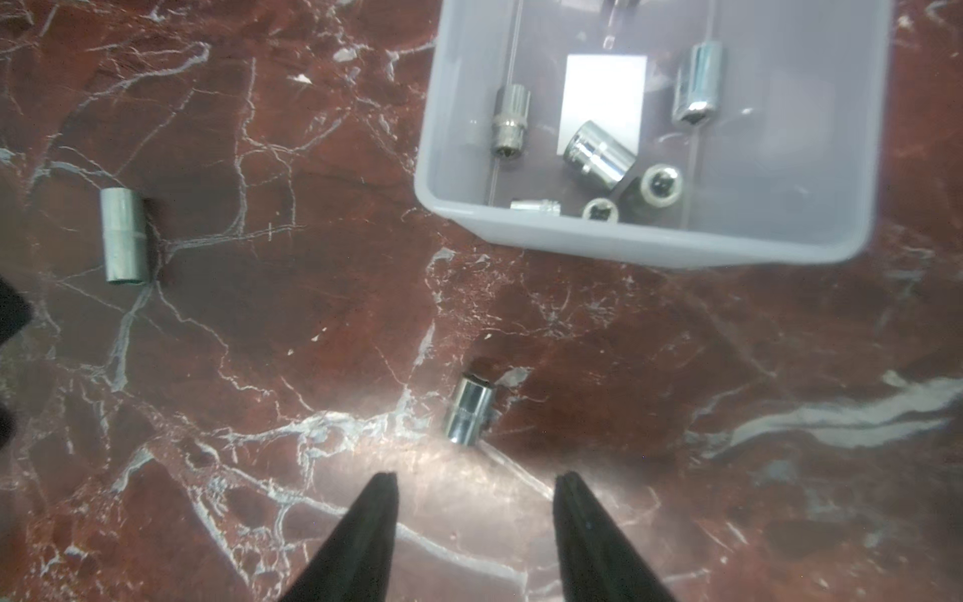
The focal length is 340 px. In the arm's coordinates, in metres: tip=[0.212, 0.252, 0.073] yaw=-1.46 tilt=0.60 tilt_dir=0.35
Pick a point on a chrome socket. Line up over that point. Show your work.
Chrome socket: at (469, 411)
Spot straight below the gripper: (495, 431)
Offset right in the picture: about -0.010 m
Offset up in the picture: about 0.011 m
Picture right, in the arm's axes = (cos(yaw), sin(yaw)) = (cos(-1.46), sin(-1.46)) = (0.111, -0.994)
Picture up, in the arm's axes = (-sin(yaw), cos(yaw)) = (0.994, 0.111)
Move = offset right * picture right + offset up * picture up = -0.010 * (0.111, -0.994) + 0.011 * (0.994, 0.111) = (0.010, 0.011) m
Goal = tip + move = (0.212, 0.252) + (0.010, 0.011) = (0.222, 0.263) m
Distance to move = sqrt(0.010^2 + 0.011^2) = 0.015 m
Lined up before moving (within 0.02 m)? 0.015 < 0.02, so yes
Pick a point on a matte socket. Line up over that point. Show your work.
Matte socket: at (123, 243)
Spot straight below the gripper: (495, 431)
Offset right in the picture: about -0.198 m
Offset up in the picture: about 0.084 m
Picture right, in the arm's axes = (cos(yaw), sin(yaw)) = (cos(-1.46), sin(-1.46)) = (0.111, -0.994)
Picture up, in the arm's axes = (-sin(yaw), cos(yaw)) = (0.994, 0.111)
Move = offset right * picture right + offset up * picture up = -0.198 * (0.111, -0.994) + 0.084 * (0.994, 0.111) = (0.062, 0.206) m
Goal = tip + move = (0.212, 0.252) + (0.062, 0.206) = (0.274, 0.458) m
Distance to move = sqrt(0.062^2 + 0.206^2) = 0.215 m
Lined up before moving (within 0.02 m)? 0.215 >= 0.02, so no
